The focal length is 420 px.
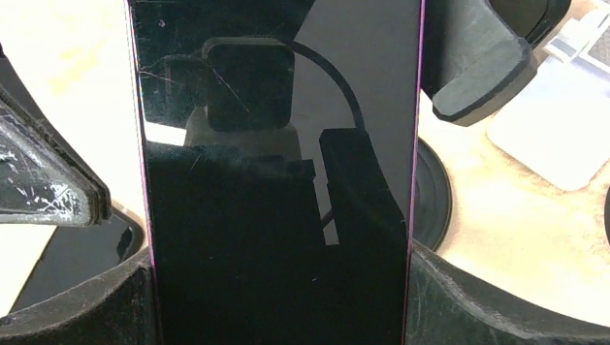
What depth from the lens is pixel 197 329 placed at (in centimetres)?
11.0

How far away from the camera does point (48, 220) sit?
14.2cm

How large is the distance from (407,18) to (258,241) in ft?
0.219

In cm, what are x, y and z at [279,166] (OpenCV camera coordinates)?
(-0.7, -0.1, 10.7)

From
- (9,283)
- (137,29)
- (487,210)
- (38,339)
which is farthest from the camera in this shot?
(9,283)

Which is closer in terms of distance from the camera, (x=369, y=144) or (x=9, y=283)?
(x=369, y=144)

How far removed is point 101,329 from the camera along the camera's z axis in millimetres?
79

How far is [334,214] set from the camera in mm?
111

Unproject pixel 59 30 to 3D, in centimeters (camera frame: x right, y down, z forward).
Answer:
(-23.9, -13.8, 40.7)

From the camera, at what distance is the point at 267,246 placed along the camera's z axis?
110 millimetres

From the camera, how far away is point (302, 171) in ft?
0.355

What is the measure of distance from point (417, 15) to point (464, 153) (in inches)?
7.70

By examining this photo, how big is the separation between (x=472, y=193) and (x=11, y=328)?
0.864 feet

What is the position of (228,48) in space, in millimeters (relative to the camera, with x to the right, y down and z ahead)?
(-18, -29, 101)

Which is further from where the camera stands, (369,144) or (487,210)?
(487,210)

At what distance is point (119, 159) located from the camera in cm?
35.2

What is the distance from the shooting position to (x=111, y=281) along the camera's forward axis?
0.095 meters

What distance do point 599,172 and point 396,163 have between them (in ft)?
0.698

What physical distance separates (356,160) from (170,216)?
0.163 ft

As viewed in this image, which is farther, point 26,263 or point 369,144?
point 26,263

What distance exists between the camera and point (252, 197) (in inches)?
4.21

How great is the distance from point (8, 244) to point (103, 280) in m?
0.343

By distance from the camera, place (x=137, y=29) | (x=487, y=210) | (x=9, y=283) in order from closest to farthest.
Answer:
1. (x=137, y=29)
2. (x=487, y=210)
3. (x=9, y=283)
